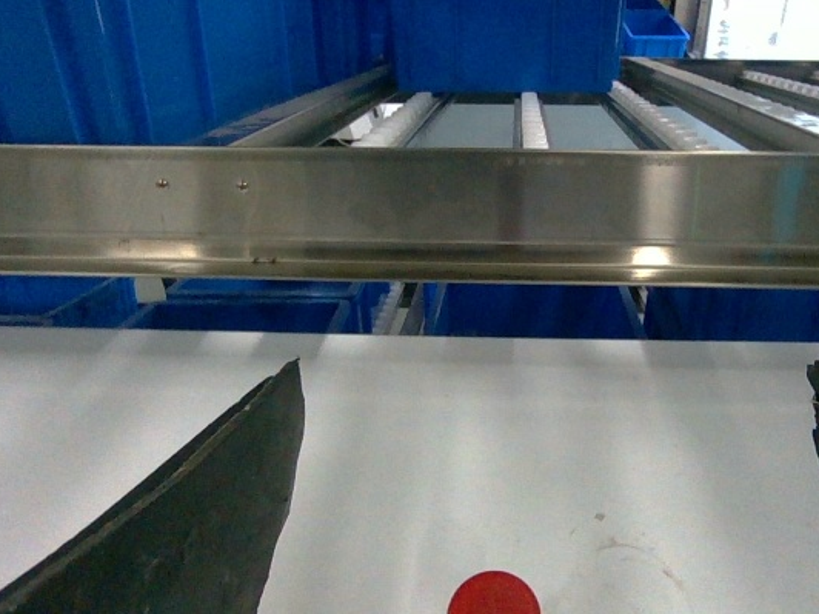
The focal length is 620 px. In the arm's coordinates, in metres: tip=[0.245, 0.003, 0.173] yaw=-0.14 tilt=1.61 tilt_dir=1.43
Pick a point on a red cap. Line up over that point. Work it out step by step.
Red cap: pixel (493, 593)
Going straight down, the gripper lands: below the image
Offset right in the image: about -0.010 m
Offset up in the image: about 0.065 m
Image right, in the arm's axes = (cos(yaw), sin(yaw)) = (cos(-0.14), sin(-0.14)) = (0.990, -0.140)
Image up, in the arm's axes = (-sin(yaw), cos(yaw)) = (0.140, 0.990)
Move = offset right * image right + offset up * image up = -0.010 * (0.990, -0.140) + 0.065 * (0.140, 0.990) = (-0.001, 0.066) m
Goal = tip + move = (0.245, 0.003) + (-0.001, 0.066) = (0.244, 0.069) m
Distance to move = sqrt((-0.001)^2 + 0.066^2) = 0.066 m
Lined up already (within 0.02 m)? 0.066 >= 0.02, so no
